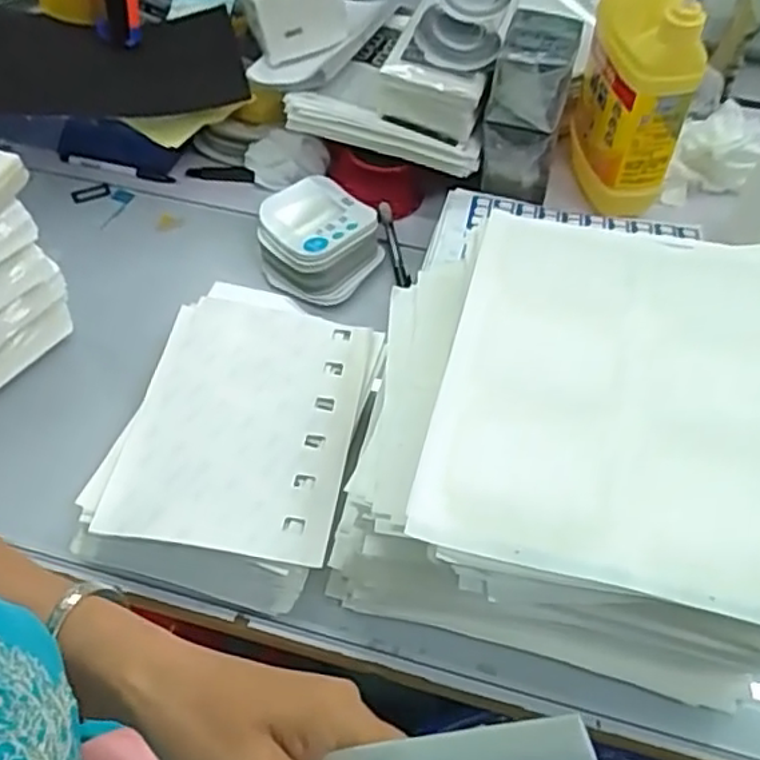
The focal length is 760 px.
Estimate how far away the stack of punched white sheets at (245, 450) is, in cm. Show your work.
Endpoints: (271, 294), (182, 587)
Real span ≈ 24.2 cm
Apparent span = √((271 − 182)² + (587 − 294)²) = 306 px
Distance from the camera = focal length × real span / apparent span = 760 × 24.2 / 306 = 60.1 cm
